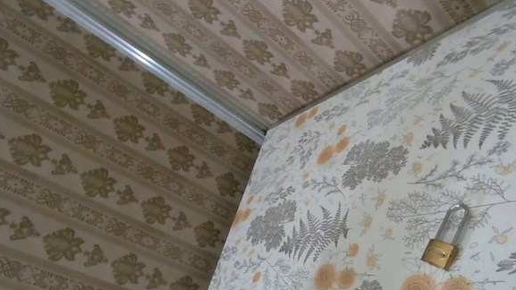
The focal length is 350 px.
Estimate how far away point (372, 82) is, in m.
0.63
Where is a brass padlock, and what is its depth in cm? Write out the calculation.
Pixel: (440, 253)
Endpoints: (434, 265), (464, 205)
Span in the image = sqrt((464 - 434)^2 + (265 - 205)^2) = 67 px
Actual span ≈ 7.2 cm
Distance from the camera = focal length * actual span / span in the image = 350 * 7.2 / 67 = 37.6 cm
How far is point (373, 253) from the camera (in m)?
0.44
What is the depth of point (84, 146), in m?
0.73
